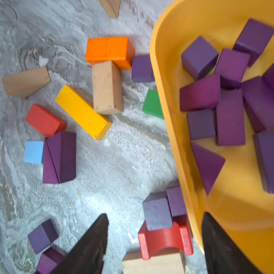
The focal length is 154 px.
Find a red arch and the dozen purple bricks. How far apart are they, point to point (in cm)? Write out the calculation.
Red arch: pixel (165, 239), depth: about 17.9 cm
Dozen purple bricks: pixel (229, 116), depth: about 17.2 cm
Offset across the image: about 15.0 cm
Depth offset = 17.9 - 17.2 = 0.7 cm
Total distance = sqrt(offset across the image^2 + depth offset^2) = sqrt(15.0^2 + 0.7^2) = 15.0 cm
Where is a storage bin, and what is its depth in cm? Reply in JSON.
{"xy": [241, 213], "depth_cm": 17.6}
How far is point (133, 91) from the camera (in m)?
0.22
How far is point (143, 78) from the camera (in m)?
0.21
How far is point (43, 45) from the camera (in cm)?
26.3
